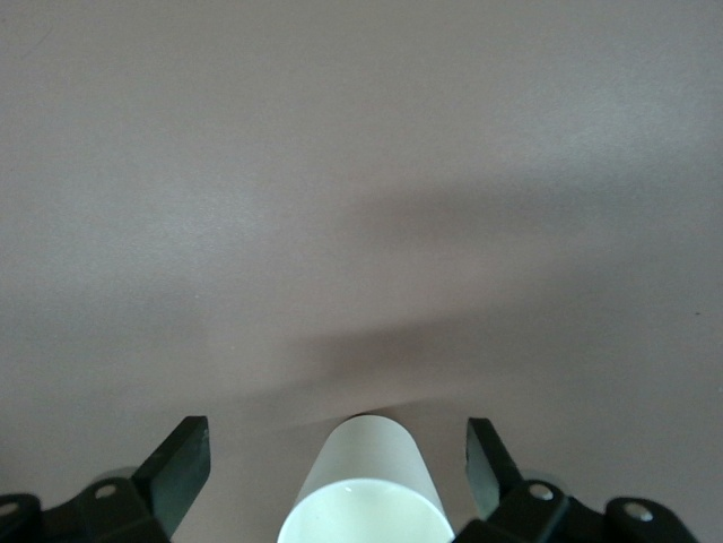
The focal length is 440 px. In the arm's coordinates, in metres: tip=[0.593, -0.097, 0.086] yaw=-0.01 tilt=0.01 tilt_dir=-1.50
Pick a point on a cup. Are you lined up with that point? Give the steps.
Cup: at (368, 480)
Where the gripper would land: (347, 367)
Error right in the picture ≈ 0.011 m
Error up in the picture ≈ -0.022 m
Picture right, in the arm's axes = (cos(yaw), sin(yaw)) = (cos(-0.01), sin(-0.01)) = (1.000, -0.010)
Picture up, in the arm's axes = (-sin(yaw), cos(yaw)) = (0.010, 1.000)
Move = error right · picture right + error up · picture up = 0.011 · (1.000, -0.010) + (-0.022) · (0.010, 1.000) = (0.011, -0.022) m
Target = tip + move = (0.593, -0.097) + (0.011, -0.022) = (0.604, -0.119) m
Distance to move = √(0.011² + (-0.022)²) = 0.025 m
Lined up (within 0.02 m)? 0.025 ≥ 0.02, so no
